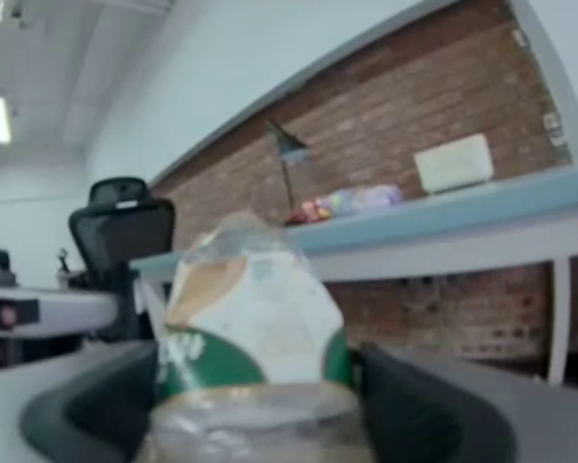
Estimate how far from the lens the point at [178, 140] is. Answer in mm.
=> 1670 mm
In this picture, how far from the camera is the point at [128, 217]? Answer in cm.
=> 104 cm
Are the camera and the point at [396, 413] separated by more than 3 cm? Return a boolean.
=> true
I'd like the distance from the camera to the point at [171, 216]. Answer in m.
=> 1.21 m
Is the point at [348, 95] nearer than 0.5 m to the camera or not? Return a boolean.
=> false
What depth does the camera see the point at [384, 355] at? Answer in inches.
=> 3 in
